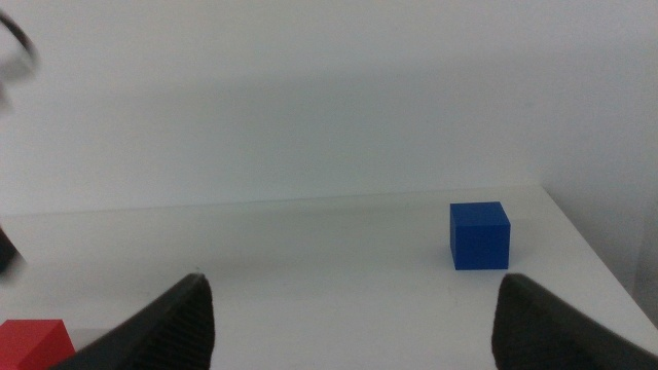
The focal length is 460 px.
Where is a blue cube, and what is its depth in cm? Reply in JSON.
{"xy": [478, 219], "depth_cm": 45.2}
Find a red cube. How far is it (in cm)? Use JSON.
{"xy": [35, 340], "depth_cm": 34.1}
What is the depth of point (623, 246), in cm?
65.3
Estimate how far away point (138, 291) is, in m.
0.483
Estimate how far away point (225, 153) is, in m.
0.660
